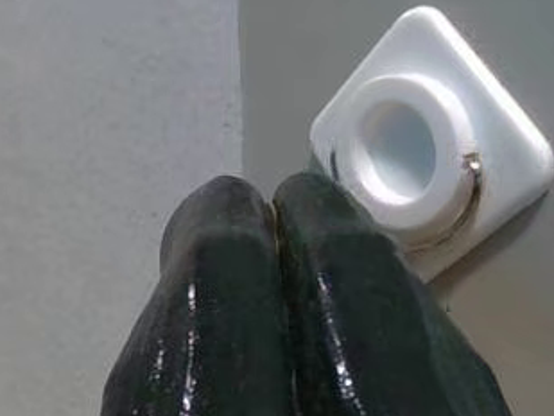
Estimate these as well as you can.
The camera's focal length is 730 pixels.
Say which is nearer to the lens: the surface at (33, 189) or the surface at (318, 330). The surface at (318, 330)
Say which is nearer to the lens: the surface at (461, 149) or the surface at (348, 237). The surface at (348, 237)
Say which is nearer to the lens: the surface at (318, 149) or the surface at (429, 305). The surface at (429, 305)
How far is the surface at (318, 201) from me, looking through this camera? 0.092 m
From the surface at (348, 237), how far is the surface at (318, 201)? 0.015 m
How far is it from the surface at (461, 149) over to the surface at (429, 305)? 0.058 m
